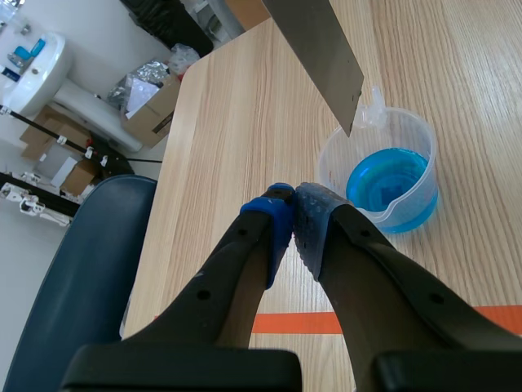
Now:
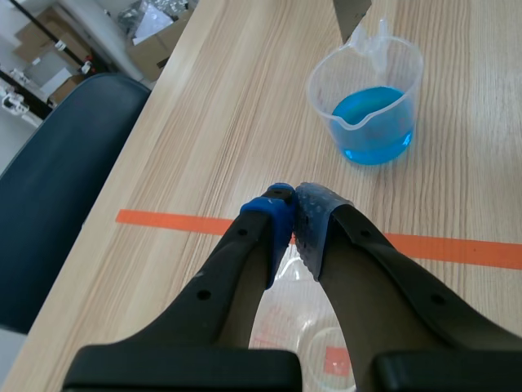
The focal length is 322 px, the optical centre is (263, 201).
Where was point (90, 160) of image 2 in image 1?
[114, 266]
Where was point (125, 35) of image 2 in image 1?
[118, 112]
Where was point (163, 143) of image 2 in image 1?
[181, 236]
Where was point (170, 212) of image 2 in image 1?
hidden
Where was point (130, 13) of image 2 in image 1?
[118, 91]
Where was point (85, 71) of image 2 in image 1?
[88, 156]
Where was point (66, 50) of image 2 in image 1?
[68, 142]
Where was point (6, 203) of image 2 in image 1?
[42, 334]
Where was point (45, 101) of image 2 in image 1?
[58, 194]
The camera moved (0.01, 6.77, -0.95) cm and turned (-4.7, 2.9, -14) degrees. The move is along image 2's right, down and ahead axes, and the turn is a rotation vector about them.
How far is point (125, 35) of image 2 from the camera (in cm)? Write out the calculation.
In image 1: (118, 112)
Lens distortion: small
Without the rotation = (118, 112) rotated by (4.7, -2.9, 14) degrees = (124, 44)
Disparity in y = 44 − 35 = 9 px, too small to triangulate
Estimated depth ≈ 214.6 cm
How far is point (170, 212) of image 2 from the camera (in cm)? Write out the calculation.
In image 1: hidden, so can't triangulate
Estimated depth ≈ 40.5 cm
